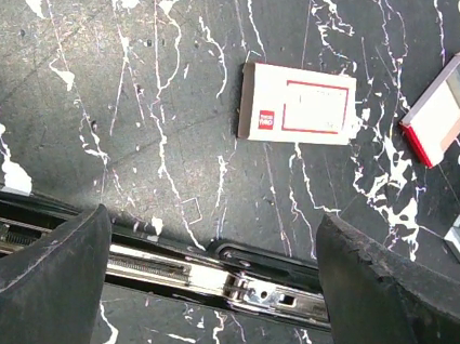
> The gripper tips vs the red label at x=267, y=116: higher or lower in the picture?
lower
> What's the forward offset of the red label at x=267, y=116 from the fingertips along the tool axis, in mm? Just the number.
92
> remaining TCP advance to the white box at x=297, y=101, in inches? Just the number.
4.1
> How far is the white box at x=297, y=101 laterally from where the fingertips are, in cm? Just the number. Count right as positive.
4.5
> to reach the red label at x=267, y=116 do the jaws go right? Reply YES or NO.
YES
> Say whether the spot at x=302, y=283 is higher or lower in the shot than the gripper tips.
lower
